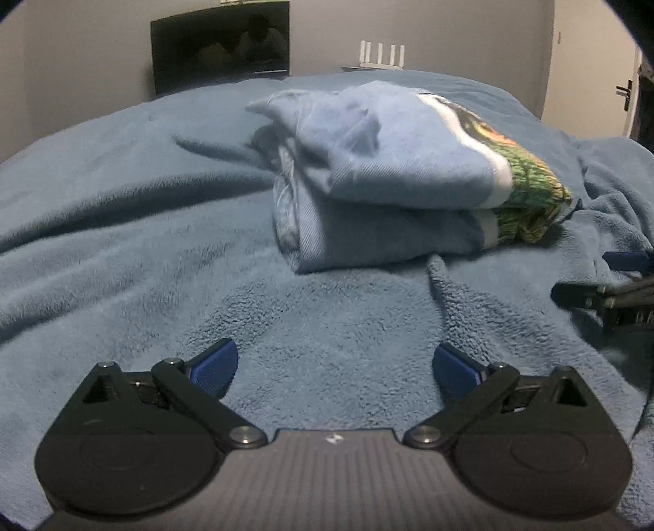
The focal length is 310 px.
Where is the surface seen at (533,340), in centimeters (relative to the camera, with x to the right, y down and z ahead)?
(12.4, 4.2, 16.1)

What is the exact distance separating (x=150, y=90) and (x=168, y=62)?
10.14 inches

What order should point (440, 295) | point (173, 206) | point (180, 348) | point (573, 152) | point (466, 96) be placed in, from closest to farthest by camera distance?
1. point (180, 348)
2. point (440, 295)
3. point (173, 206)
4. point (573, 152)
5. point (466, 96)

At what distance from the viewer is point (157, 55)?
1163 millimetres

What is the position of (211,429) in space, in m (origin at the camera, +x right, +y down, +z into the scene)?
(-0.029, 0.037, 0.062)

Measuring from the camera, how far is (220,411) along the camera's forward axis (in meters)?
0.069

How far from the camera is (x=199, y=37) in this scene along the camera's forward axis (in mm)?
1189

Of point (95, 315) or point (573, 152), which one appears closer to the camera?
point (95, 315)

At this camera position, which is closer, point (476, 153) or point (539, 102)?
point (476, 153)

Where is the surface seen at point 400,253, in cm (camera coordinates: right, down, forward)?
(4.4, -1.3, 20.3)

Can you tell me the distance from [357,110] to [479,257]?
0.475 feet

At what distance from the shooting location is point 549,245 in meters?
0.238

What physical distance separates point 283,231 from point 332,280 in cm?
4.5

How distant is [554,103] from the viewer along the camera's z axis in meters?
2.030

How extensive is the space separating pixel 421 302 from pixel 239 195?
185mm

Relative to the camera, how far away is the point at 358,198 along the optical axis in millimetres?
174

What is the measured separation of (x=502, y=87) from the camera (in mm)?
1945

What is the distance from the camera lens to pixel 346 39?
1.523 m

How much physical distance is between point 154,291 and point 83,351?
64 millimetres

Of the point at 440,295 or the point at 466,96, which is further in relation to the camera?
the point at 466,96

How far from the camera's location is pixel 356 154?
6.75 inches

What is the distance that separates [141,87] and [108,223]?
73.47 inches

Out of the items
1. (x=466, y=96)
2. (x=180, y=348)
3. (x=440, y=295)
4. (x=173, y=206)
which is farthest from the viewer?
(x=466, y=96)
